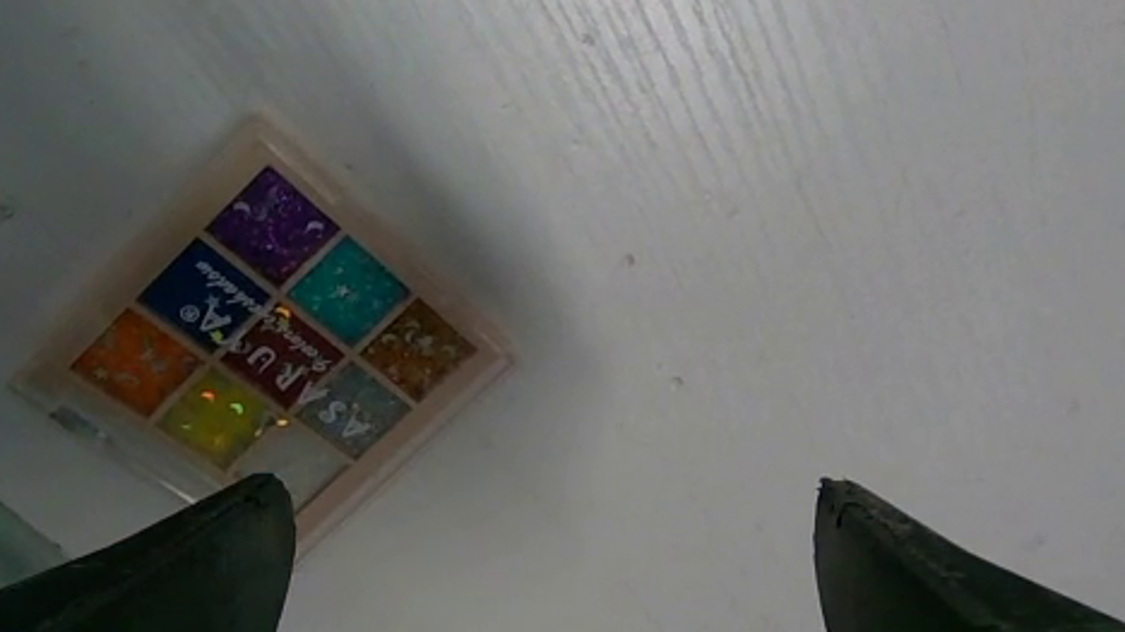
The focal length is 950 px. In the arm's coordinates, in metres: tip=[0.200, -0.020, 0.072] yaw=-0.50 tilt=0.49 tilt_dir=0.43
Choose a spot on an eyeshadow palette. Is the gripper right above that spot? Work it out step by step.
Eyeshadow palette: pixel (268, 337)
Where the gripper would land: (471, 337)
Gap right in the picture ≈ -0.040 m
Gap up in the picture ≈ 0.005 m
Picture right, in the arm's axes = (cos(yaw), sin(yaw)) = (cos(-0.50), sin(-0.50)) = (0.878, -0.479)
Picture up, in the arm's axes = (-sin(yaw), cos(yaw)) = (0.479, 0.878)
Move = gap right * picture right + gap up * picture up = -0.040 * (0.878, -0.479) + 0.005 * (0.479, 0.878) = (-0.033, 0.024) m
New position = tip + move = (0.200, -0.020) + (-0.033, 0.024) = (0.167, 0.004) m
Distance to move = sqrt((-0.033)^2 + 0.024^2) = 0.041 m
Lined up (within 0.02 m)? 0.041 >= 0.02, so no
